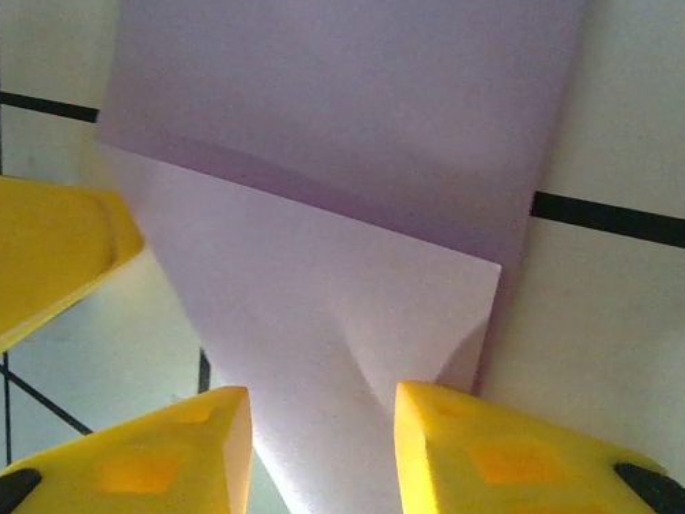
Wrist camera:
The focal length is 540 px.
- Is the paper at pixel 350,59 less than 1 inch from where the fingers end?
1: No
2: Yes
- 1
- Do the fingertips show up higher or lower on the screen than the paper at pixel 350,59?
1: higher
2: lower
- 2
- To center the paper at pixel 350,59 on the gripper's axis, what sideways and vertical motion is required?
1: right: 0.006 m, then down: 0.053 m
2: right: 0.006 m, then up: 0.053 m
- 2
